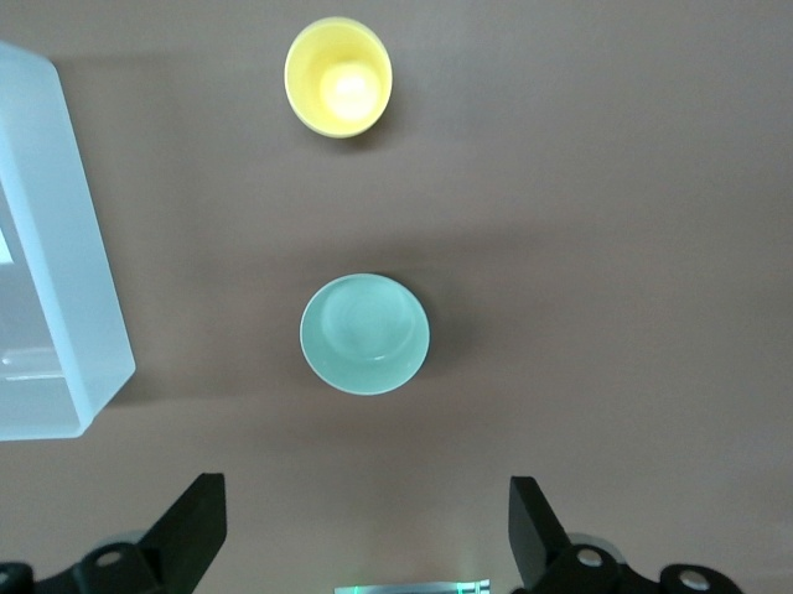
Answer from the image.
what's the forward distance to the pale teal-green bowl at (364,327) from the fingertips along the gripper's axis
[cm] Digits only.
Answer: 34
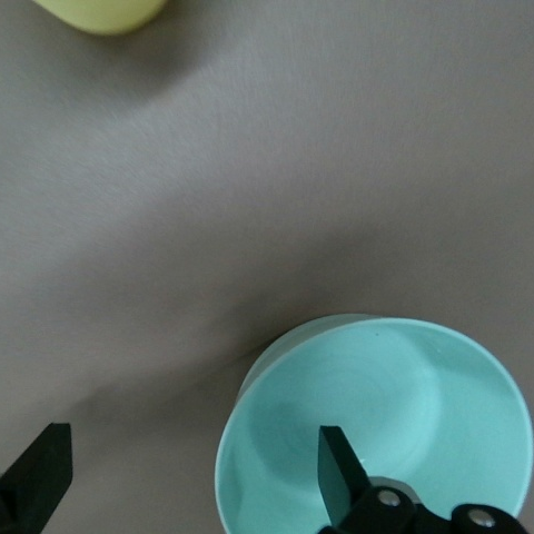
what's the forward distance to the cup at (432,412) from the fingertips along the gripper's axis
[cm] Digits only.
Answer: 4
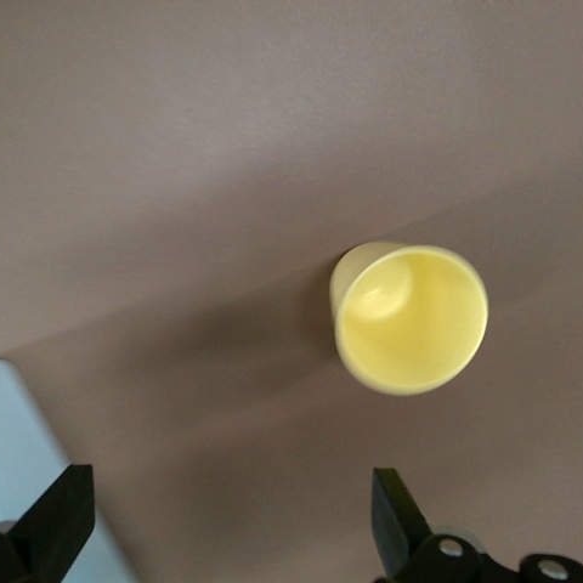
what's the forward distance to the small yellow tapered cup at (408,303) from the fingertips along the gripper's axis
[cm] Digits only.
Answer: 16
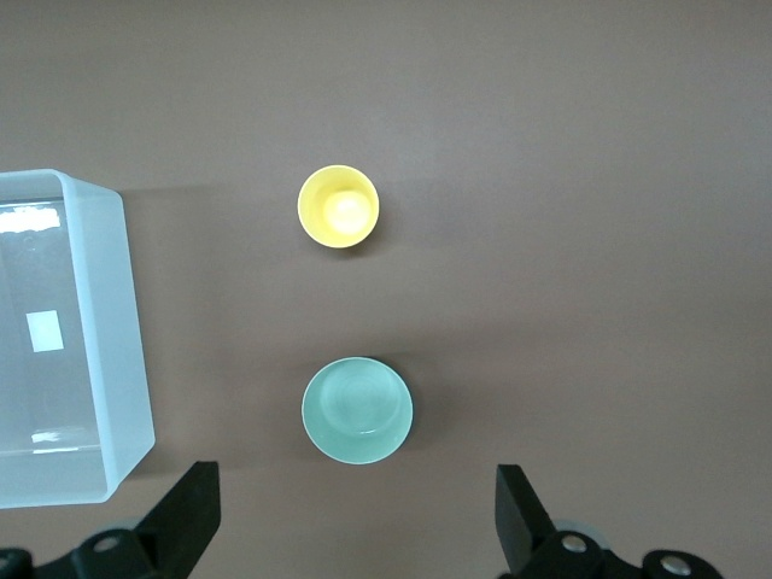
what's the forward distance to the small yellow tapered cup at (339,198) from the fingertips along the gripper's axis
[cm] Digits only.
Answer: 36
